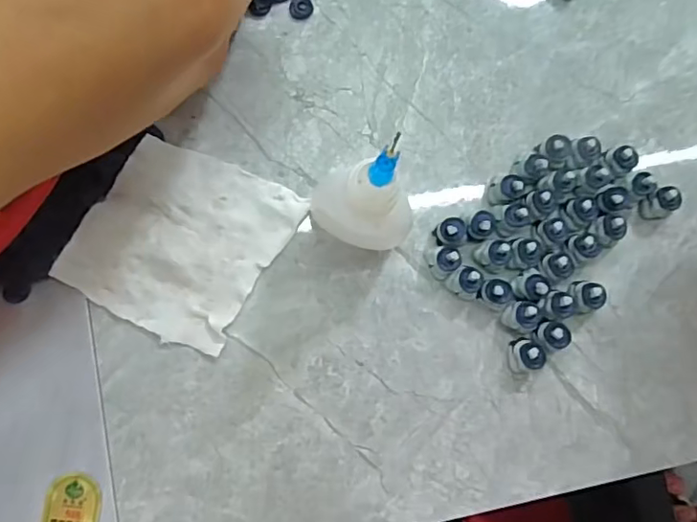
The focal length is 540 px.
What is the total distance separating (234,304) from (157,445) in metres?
0.056

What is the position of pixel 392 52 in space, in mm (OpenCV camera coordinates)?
(17, -84, 214)

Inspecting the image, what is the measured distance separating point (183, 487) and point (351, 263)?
99 millimetres

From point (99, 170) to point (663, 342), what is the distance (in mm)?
220

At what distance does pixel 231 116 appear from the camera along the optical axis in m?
0.207

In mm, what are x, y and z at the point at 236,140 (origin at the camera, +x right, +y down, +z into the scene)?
(-43, -47, 206)

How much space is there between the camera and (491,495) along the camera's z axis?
0.202 m

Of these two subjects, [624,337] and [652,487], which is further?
[652,487]

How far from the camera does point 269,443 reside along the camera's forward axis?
0.647 ft

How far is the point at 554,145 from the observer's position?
0.666ft

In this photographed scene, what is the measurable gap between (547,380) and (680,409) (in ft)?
0.170

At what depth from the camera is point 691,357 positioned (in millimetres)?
212

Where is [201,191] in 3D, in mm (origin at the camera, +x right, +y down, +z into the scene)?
(-56, -27, 202)

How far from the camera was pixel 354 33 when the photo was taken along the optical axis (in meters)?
0.214

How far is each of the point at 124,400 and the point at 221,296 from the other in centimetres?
5.0

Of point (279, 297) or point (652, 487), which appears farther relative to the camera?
point (652, 487)

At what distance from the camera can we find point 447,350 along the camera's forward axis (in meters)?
0.205

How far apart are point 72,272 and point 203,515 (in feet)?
0.322

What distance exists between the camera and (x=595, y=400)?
20.7 cm

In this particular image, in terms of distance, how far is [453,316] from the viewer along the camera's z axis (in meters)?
0.207
